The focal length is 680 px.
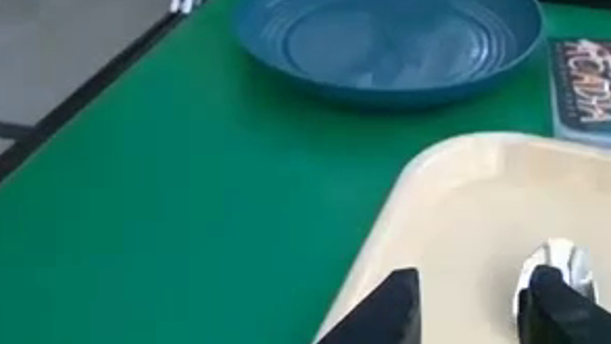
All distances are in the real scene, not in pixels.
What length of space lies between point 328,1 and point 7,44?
240.7cm

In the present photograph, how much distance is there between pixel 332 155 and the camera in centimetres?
44.7

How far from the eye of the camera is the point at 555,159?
0.403m

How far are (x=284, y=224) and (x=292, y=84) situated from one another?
0.131 m

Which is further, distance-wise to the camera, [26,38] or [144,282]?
[26,38]

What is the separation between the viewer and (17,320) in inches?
14.12

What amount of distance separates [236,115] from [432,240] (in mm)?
184

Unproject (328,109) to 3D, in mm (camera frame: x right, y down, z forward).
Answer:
(18, -45, 491)

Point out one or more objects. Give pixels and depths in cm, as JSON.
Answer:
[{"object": "spoon", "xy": [557, 253], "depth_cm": 34.7}]

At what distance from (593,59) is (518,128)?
0.114 metres

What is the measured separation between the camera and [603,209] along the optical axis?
383 mm

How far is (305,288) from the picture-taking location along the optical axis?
35.7 centimetres

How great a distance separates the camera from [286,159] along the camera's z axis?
0.447 m

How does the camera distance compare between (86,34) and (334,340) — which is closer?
(334,340)

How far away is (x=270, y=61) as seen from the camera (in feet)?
1.619

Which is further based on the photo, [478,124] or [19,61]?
[19,61]

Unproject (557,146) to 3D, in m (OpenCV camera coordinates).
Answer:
(0.157, -0.016, 0.403)

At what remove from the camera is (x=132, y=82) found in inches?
21.31
